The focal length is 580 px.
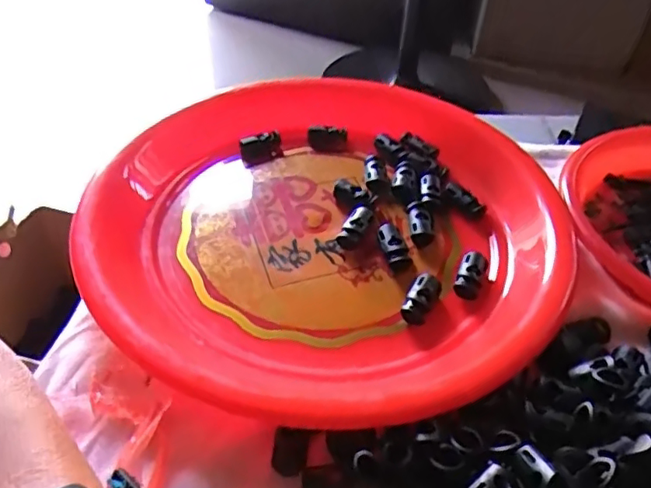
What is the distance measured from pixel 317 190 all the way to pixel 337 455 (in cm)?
16.9

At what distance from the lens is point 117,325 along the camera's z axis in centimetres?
25.3

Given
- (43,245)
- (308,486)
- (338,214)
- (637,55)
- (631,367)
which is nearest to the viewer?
(308,486)

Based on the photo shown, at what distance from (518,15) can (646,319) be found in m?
1.237

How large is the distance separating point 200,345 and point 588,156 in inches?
10.39

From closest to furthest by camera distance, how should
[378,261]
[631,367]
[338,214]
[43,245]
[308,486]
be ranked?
[308,486] < [631,367] < [378,261] < [338,214] < [43,245]

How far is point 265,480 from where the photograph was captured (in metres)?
0.234

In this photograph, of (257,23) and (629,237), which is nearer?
(629,237)

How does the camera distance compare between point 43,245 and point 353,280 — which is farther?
point 43,245

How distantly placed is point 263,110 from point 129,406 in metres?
0.220

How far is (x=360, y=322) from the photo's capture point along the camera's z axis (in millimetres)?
291

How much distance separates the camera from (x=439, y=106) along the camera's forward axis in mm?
382

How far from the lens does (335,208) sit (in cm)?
35.1

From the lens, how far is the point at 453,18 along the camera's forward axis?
1315 mm

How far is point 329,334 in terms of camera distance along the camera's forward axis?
0.284m

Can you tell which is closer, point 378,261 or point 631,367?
point 631,367

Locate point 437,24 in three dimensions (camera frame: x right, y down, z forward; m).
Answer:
(0.243, -0.476, 1.259)

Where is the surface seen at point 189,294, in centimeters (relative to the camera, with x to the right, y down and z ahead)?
(-6.9, 2.6, 29.6)

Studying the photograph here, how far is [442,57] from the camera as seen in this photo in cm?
135.5

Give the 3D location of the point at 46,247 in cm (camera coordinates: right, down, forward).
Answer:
(-39.8, 0.5, 83.1)

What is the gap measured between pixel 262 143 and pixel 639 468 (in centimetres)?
27.6

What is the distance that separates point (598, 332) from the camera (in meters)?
0.282

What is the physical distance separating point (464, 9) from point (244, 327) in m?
1.254
